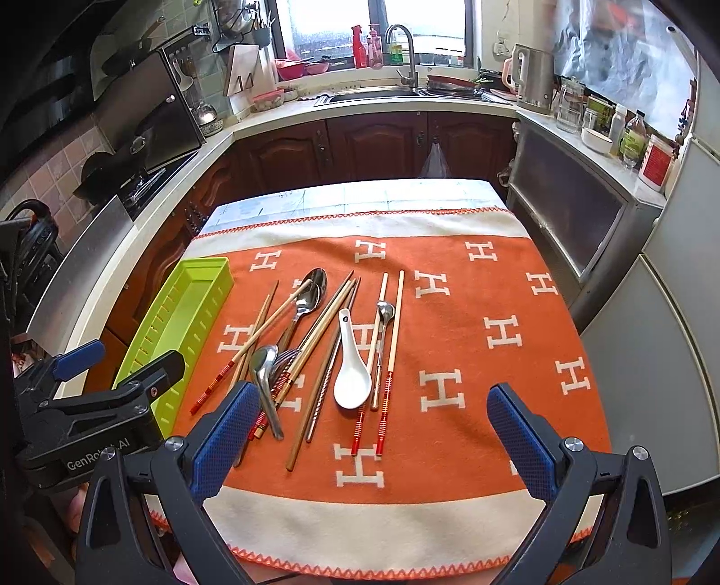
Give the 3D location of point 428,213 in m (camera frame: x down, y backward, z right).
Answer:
(-0.171, -0.458, 0.098)

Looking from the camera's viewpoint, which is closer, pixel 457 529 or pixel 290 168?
pixel 457 529

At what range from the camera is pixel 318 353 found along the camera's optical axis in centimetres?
31.3

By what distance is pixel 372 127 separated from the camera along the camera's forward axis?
826 mm

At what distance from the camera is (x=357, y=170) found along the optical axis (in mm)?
955

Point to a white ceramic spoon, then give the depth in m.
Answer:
(351, 378), 0.281 m

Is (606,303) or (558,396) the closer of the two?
(558,396)

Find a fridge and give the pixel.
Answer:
(675, 315)

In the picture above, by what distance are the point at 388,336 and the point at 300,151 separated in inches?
34.42

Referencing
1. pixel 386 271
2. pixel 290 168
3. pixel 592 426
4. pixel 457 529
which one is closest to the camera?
pixel 457 529

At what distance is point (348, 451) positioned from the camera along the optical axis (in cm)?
24.3

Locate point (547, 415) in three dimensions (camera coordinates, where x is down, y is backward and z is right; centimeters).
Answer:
(11.2, -24.0, 18.8)

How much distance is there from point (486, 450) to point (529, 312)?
0.186 metres

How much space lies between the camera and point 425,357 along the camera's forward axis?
0.299 metres

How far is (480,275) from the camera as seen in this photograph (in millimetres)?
363

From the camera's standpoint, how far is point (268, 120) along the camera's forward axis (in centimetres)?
77.1

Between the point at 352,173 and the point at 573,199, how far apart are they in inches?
30.62

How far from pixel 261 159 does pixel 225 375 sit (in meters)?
0.902

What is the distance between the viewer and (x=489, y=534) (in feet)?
0.580
